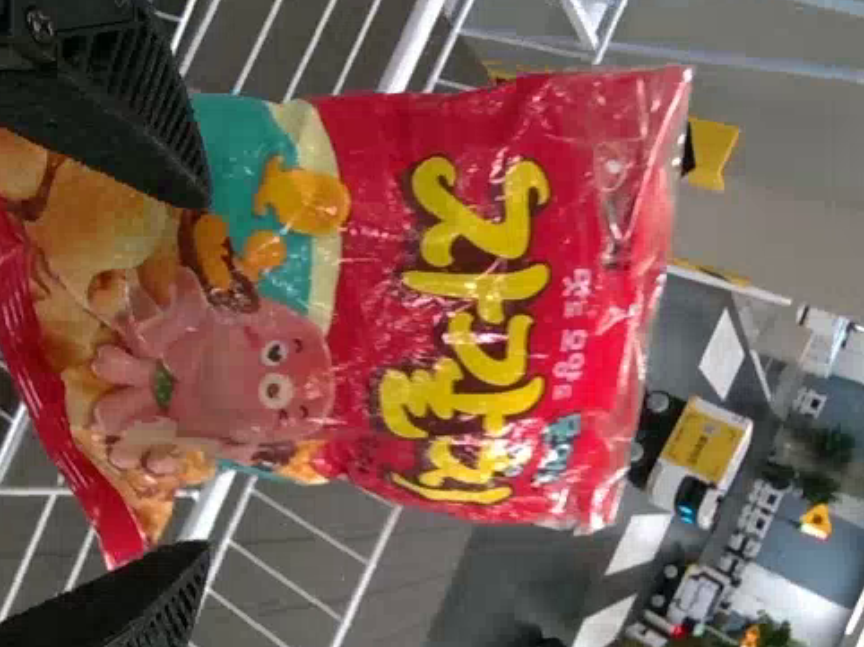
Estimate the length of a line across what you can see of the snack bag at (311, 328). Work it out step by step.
Actual span ≈ 12.7 cm
Opposite edges: (304, 101), (317, 481)
Span in the image = √((317 − 304)² + (481 − 101)²) = 380 px
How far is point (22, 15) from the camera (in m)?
0.107
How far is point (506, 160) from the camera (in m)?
0.213
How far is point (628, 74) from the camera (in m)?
0.227
